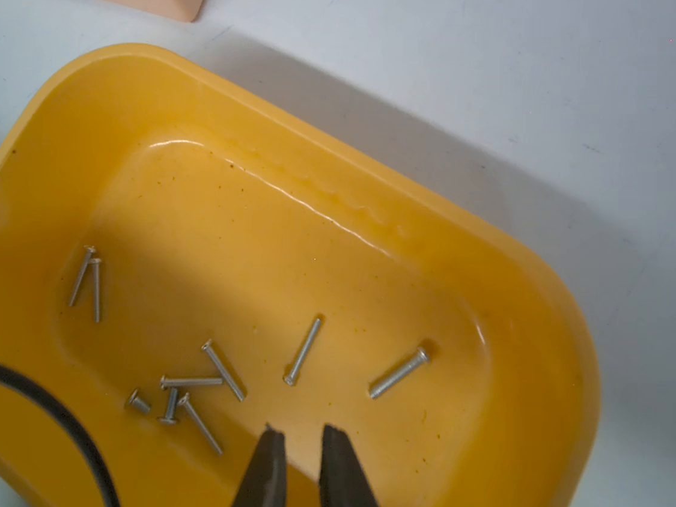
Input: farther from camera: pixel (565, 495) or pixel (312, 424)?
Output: pixel (312, 424)
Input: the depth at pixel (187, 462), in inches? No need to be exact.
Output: 8 inches
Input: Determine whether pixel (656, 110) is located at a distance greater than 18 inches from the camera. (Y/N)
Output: N
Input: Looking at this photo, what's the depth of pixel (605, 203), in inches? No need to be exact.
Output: 8 inches
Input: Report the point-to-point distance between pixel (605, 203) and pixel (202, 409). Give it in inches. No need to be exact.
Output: 9 inches
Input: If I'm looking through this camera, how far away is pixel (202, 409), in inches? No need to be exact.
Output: 8 inches
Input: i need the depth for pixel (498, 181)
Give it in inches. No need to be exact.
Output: 9 inches
